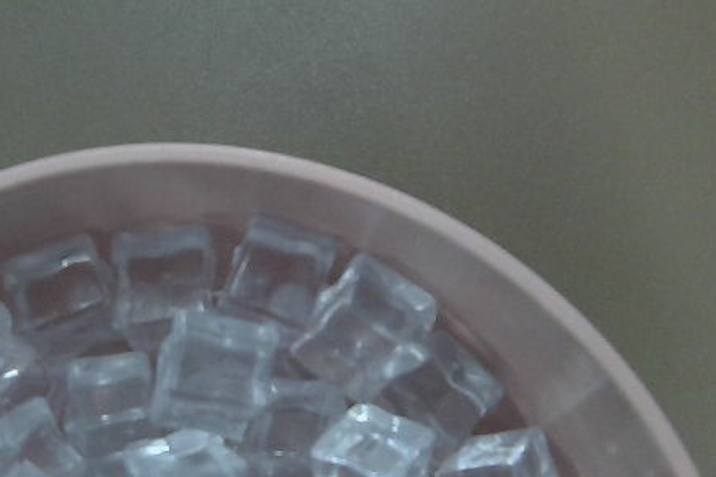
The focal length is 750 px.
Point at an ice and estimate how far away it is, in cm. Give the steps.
Position in the image: (371, 293)
Endpoints: (334, 383), (404, 279)
Apparent size = √((404 - 334)² + (383 - 279)²) = 125 px
Physical size ≈ 3.4 cm
Distance from the camera = focal length · physical size / apparent size = 750 · 3.4 / 125 = 20.4 cm
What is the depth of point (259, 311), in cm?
19.4
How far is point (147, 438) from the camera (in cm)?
18.9
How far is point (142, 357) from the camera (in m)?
0.192
